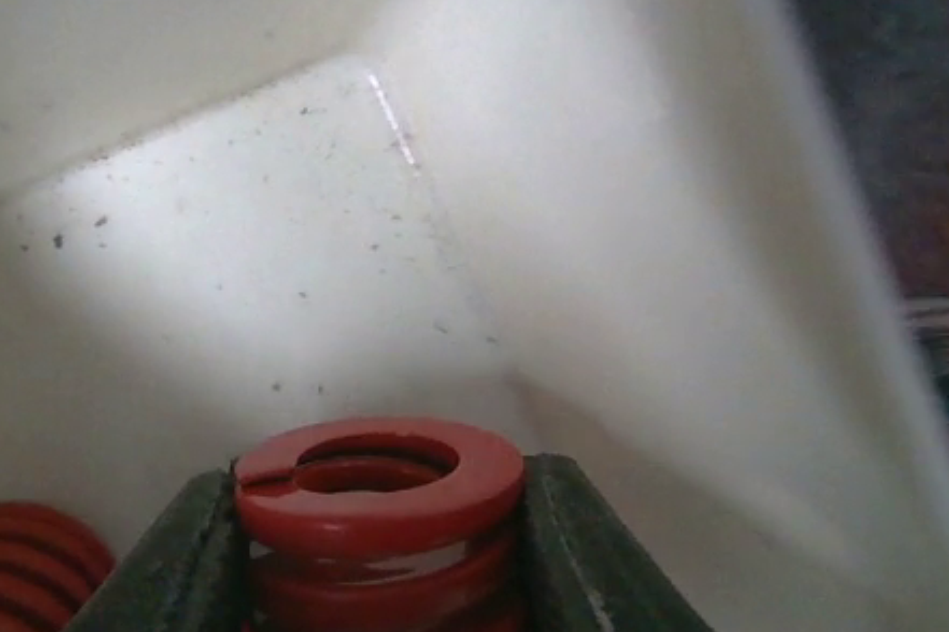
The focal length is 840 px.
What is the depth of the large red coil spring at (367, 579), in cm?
8.0
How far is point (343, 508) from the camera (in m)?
0.076
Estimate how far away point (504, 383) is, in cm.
12.3
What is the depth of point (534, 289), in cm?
12.4
